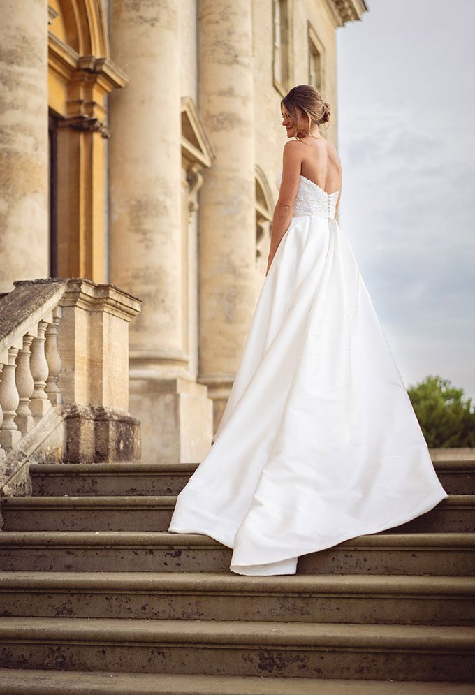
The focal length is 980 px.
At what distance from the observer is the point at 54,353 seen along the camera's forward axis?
6383mm

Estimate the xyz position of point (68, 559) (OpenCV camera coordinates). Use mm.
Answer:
(-835, 1044, 4848)

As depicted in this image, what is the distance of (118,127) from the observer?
415 inches

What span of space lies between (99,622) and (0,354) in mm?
1804

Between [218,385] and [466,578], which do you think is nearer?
[466,578]

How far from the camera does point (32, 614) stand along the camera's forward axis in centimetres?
456

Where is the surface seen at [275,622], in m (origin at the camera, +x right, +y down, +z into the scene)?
(0.16, 1.19, 4.24)

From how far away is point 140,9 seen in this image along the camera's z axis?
10.5 metres

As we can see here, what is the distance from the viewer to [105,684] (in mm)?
3955

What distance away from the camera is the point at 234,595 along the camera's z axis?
4.29m

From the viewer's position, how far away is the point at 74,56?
33.9 feet

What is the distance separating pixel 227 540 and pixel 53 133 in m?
7.29

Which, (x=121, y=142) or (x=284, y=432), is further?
(x=121, y=142)

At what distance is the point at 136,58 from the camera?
10539 mm

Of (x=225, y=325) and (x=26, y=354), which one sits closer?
(x=26, y=354)

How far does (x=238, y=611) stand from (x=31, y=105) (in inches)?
186

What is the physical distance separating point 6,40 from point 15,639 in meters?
4.92

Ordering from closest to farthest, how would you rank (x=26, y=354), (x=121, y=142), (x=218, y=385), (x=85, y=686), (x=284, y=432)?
(x=85, y=686)
(x=284, y=432)
(x=26, y=354)
(x=121, y=142)
(x=218, y=385)

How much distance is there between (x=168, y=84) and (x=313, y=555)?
723 centimetres

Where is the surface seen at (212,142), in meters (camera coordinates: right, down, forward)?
(-0.33, -2.70, 12.93)

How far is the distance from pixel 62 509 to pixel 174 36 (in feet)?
22.4

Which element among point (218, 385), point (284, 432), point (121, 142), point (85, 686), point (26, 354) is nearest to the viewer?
point (85, 686)

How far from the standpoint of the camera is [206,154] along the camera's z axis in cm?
1258
